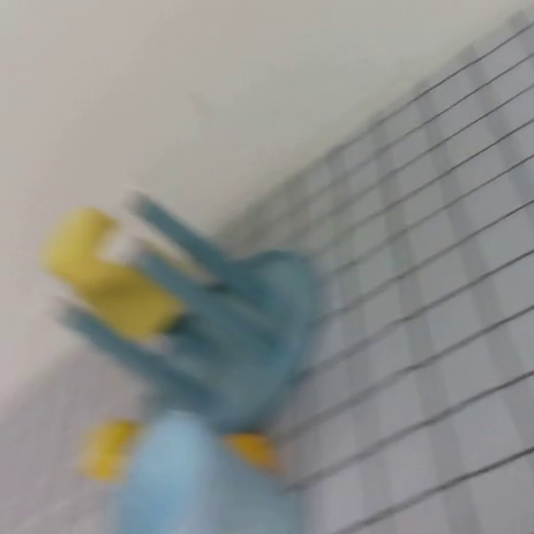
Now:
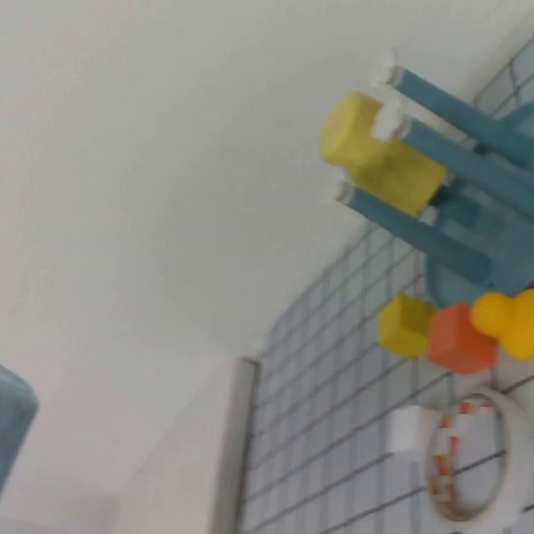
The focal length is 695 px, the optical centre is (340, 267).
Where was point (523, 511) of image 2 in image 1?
out of view
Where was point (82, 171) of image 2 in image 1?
out of view
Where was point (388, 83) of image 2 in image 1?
[128, 208]
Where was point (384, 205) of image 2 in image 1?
[107, 330]
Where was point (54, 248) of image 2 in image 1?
out of view
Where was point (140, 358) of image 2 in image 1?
out of view
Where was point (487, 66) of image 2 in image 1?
[234, 206]
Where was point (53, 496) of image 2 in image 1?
out of view
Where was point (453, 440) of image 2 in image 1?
out of view
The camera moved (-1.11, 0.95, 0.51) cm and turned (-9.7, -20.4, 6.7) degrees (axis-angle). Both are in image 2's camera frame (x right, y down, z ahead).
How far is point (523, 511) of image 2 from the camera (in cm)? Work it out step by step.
Same point in image 1: out of view, so can't triangulate
Estimated depth ≈ 36.5 cm
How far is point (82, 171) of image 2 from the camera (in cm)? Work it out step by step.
Same point in image 1: out of view, so can't triangulate
Estimated depth ≈ 66.5 cm
